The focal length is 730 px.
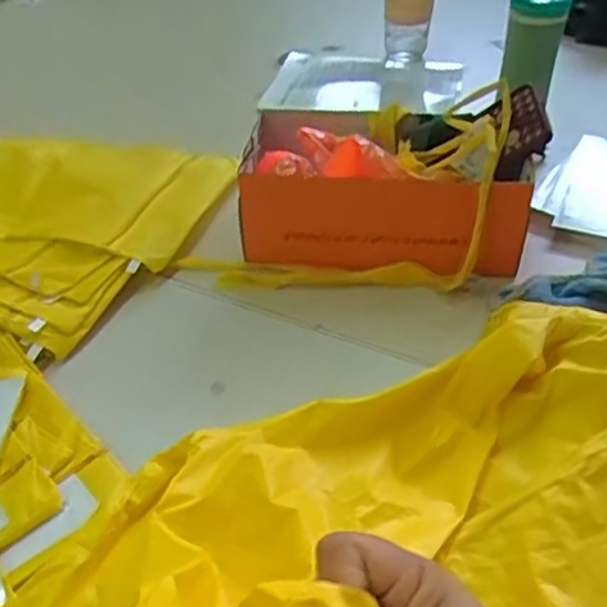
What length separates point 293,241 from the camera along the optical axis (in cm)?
81.4

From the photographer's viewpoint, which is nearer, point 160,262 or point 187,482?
point 187,482

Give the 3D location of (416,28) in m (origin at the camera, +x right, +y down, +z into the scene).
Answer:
(0.185, -0.446, 1.257)

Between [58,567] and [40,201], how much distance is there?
0.53m

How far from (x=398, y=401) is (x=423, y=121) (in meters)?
0.37

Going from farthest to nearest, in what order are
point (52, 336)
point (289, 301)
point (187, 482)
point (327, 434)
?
point (289, 301) → point (52, 336) → point (327, 434) → point (187, 482)

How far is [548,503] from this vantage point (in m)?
0.54

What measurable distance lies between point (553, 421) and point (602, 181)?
0.70 meters

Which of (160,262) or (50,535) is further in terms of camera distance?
(160,262)

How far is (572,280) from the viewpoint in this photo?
79.4cm

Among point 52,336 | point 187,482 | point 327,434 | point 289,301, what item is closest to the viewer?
point 187,482

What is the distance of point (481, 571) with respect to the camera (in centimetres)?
51.3

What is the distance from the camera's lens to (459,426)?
62.1cm

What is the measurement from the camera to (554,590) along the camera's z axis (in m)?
0.49

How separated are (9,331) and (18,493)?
20.5cm

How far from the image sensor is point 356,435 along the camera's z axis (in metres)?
0.61

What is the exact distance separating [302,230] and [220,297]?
0.12 metres

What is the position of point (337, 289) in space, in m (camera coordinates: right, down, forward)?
(0.037, -0.013, 0.808)

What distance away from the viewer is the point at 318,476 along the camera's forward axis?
1.897 feet

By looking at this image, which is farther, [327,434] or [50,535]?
[327,434]

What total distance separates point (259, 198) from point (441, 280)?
0.708ft

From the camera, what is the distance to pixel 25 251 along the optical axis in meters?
0.81

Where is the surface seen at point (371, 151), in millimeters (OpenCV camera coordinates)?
(68, -152, 760)
